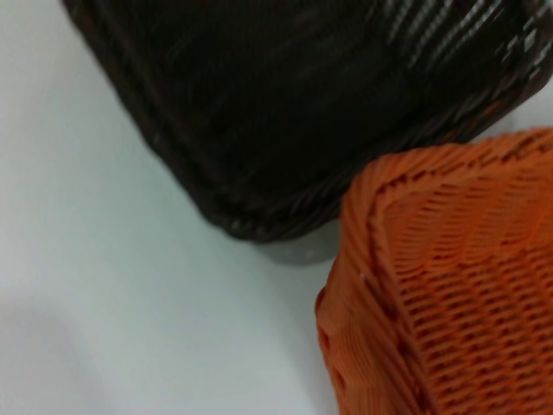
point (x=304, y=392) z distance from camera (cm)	29.3
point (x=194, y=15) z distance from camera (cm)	32.8
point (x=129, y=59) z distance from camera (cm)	26.4
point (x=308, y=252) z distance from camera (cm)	31.3
